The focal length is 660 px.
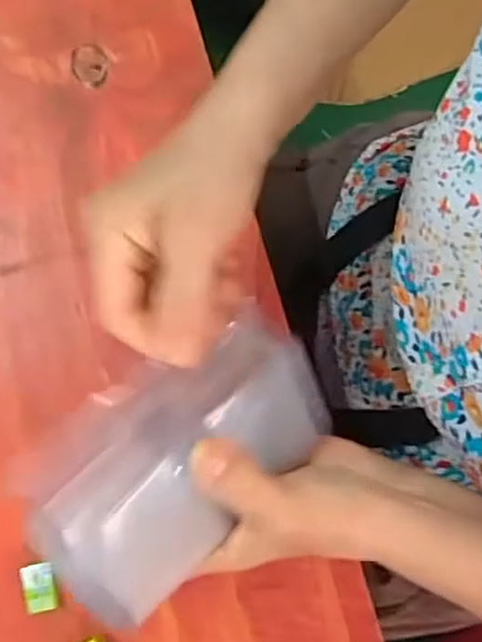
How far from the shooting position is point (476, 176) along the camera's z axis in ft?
0.981

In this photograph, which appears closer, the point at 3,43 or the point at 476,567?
the point at 476,567

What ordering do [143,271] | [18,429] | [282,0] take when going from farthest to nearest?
1. [18,429]
2. [282,0]
3. [143,271]

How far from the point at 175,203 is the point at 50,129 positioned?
0.193 meters

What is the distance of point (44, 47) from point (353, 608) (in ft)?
1.305

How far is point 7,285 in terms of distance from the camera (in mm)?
410

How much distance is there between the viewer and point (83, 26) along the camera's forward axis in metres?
0.425

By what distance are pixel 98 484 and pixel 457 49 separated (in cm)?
101.1

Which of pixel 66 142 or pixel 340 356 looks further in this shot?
pixel 340 356

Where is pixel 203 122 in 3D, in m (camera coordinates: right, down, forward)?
(-0.017, -0.087, 0.279)

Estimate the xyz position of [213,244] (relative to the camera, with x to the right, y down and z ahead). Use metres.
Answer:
(-0.011, -0.032, 0.263)

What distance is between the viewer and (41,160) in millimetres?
410

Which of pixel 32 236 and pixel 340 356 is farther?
pixel 340 356

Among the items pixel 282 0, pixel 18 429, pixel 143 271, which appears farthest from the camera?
pixel 18 429

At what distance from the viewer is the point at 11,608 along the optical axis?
1.263ft

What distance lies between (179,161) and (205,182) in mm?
15

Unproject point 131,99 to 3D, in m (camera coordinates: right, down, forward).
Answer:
(-0.071, -0.145, 0.414)

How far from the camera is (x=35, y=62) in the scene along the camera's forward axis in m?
0.424

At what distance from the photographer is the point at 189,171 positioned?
0.883 ft

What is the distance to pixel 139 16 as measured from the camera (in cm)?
42.4

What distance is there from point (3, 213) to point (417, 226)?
253 millimetres

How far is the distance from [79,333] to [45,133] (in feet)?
0.433

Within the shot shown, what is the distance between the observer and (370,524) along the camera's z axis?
1.022 feet
